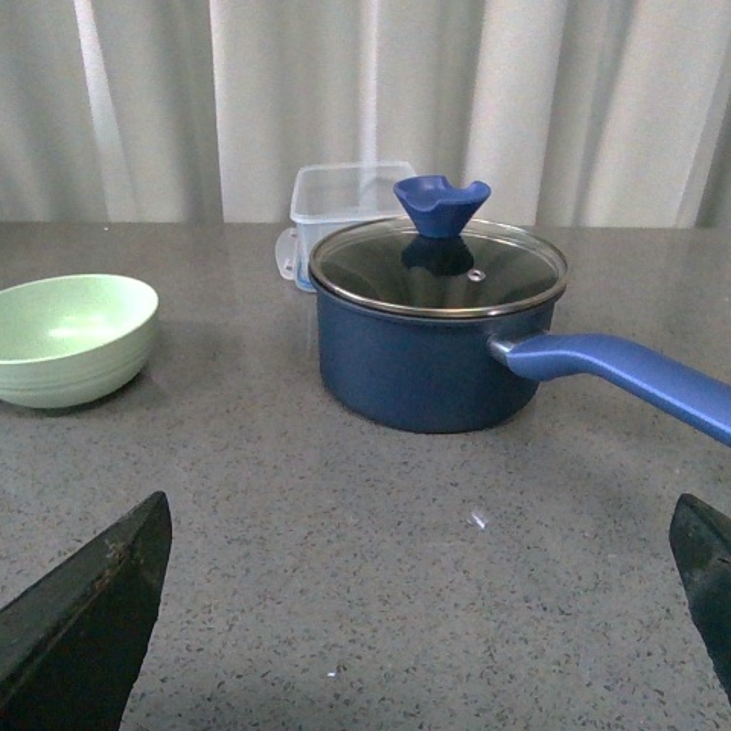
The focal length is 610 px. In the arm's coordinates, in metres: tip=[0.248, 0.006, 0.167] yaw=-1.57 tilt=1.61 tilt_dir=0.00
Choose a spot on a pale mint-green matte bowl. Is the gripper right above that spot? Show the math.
Pale mint-green matte bowl: at (46, 343)
Going straight down, the gripper lands: below the image
Offset right in the image ≈ -0.253 m
Offset up in the image ≈ 0.343 m
Image right, in the arm's axes = (cos(yaw), sin(yaw)) = (cos(-1.57), sin(-1.57)) = (0.001, -1.000)
Image up, in the arm's axes = (-sin(yaw), cos(yaw)) = (1.000, 0.001)
Move = offset right · image right + offset up · image up = -0.253 · (0.001, -1.000) + 0.343 · (1.000, 0.001) = (0.343, 0.253) m
Target = tip + move = (0.248, 0.006) + (0.343, 0.253) = (0.591, 0.259) m
Length of the move = √(0.343² + 0.253²) = 0.426 m
Lined up (within 0.02 m)? 0.426 ≥ 0.02, so no
